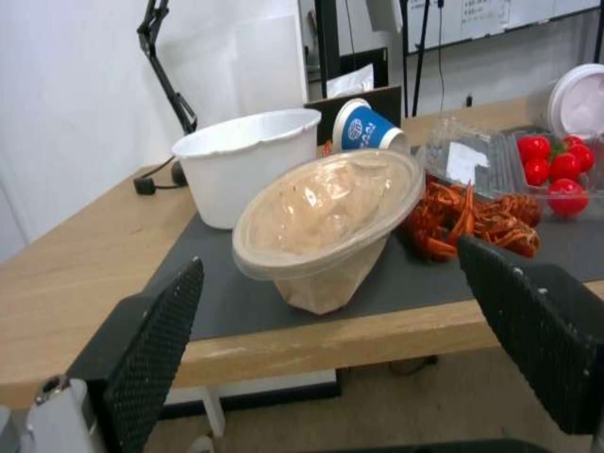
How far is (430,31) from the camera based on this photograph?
7.651 ft

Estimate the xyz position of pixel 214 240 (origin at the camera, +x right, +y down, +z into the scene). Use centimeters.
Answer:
(-11.7, 1.1, 41.4)

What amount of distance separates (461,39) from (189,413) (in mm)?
2621

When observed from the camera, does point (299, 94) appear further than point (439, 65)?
No

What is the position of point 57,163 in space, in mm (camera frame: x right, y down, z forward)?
(-701, -142, 868)

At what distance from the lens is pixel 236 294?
0.307 m

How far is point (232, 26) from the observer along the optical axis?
2.475ft

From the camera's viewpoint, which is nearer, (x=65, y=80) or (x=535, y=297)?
(x=535, y=297)

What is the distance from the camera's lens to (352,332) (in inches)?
9.47

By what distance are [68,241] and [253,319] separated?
0.426 meters

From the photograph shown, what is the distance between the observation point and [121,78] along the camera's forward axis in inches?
31.37

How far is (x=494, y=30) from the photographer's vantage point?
2.323m

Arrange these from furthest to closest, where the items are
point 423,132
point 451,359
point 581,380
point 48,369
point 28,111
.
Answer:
1. point 451,359
2. point 28,111
3. point 423,132
4. point 48,369
5. point 581,380

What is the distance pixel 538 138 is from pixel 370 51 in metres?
2.454

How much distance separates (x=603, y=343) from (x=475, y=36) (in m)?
2.848

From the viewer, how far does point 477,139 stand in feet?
1.483

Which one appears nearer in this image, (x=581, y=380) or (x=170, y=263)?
(x=581, y=380)

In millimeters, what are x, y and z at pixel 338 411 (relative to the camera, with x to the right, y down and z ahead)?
(129, 476, 1060)

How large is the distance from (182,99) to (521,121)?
73.9 cm

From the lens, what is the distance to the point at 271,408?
3.640ft

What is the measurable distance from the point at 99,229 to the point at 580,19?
350.5 centimetres

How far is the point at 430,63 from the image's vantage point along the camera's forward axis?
2590 mm

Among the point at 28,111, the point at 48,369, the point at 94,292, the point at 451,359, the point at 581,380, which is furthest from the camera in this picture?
the point at 451,359
